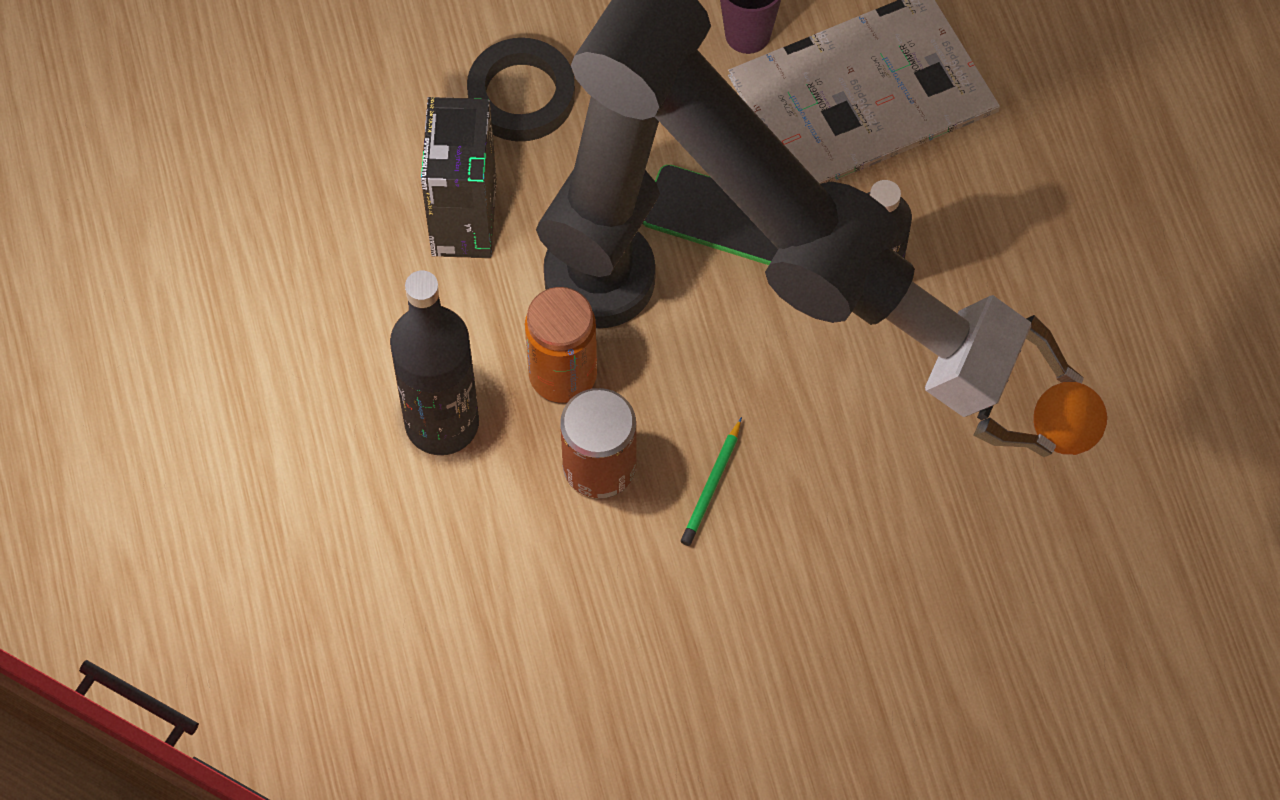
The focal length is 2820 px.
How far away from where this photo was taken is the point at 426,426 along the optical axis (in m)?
2.783

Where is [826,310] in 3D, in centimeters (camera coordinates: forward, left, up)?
(256.7, -17.0, 8.1)

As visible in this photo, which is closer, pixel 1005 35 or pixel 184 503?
pixel 184 503

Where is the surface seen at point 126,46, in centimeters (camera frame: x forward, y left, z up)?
(304.7, 55.5, 38.2)

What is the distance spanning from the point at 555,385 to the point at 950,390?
43.6cm

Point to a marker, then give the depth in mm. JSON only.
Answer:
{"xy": [710, 485], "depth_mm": 2819}

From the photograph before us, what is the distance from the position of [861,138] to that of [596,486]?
497 mm

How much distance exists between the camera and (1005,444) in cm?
261.0

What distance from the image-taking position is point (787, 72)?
3021mm

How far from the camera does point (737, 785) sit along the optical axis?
269.9 centimetres

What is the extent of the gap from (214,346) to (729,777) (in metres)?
0.696

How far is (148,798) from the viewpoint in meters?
2.153

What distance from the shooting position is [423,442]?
282.4 cm

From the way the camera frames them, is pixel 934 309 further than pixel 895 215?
No

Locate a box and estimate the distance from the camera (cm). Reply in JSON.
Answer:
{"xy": [459, 177], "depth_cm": 279.1}

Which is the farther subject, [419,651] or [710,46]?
[710,46]

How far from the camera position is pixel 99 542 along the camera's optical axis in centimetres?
280.4

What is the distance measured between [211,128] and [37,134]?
0.606ft

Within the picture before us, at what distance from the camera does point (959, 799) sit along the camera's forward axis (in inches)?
106.04
